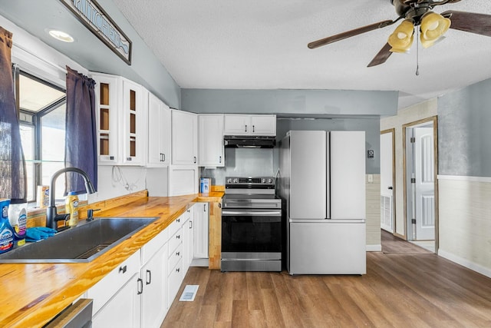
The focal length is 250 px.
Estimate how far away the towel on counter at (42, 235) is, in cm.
131.4
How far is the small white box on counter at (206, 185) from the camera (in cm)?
360.9
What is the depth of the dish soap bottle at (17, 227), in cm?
124.5
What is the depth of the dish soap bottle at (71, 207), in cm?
165.6
